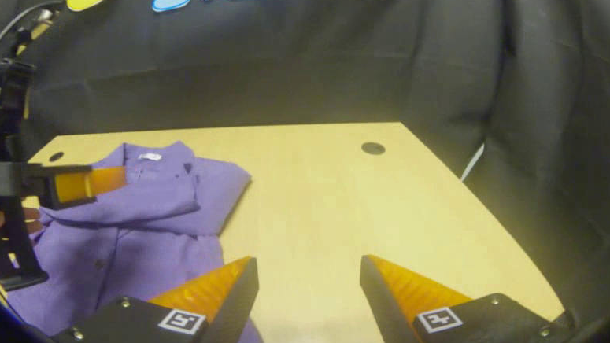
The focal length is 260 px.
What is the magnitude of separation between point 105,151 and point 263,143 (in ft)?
1.43

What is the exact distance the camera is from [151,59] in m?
0.49

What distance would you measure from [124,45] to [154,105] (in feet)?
0.71

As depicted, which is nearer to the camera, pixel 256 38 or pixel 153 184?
pixel 153 184

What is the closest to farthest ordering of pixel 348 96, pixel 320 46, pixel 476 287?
pixel 476 287
pixel 320 46
pixel 348 96

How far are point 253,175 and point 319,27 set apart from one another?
0.39m

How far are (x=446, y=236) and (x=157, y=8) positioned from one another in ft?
2.63

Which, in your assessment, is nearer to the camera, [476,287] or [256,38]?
[476,287]

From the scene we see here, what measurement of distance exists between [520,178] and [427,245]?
0.42 m

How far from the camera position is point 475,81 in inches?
19.87

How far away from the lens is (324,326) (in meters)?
0.22

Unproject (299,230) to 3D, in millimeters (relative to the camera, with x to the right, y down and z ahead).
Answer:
(-8, 92, 336)

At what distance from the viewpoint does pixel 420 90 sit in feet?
1.88

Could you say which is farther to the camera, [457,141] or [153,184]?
[457,141]

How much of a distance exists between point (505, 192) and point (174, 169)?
785 millimetres

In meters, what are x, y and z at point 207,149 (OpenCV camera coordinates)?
(-0.212, -0.049, 0.519)

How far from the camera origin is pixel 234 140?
0.55 meters

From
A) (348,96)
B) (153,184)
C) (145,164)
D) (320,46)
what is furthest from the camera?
(348,96)

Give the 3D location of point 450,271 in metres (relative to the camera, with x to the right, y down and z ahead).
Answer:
(0.184, 0.152, 0.264)

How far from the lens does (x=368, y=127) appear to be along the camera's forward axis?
61.3 cm

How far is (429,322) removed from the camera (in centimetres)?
6.7

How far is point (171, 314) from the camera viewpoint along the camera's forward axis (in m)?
0.07

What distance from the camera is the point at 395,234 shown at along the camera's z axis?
1.073ft
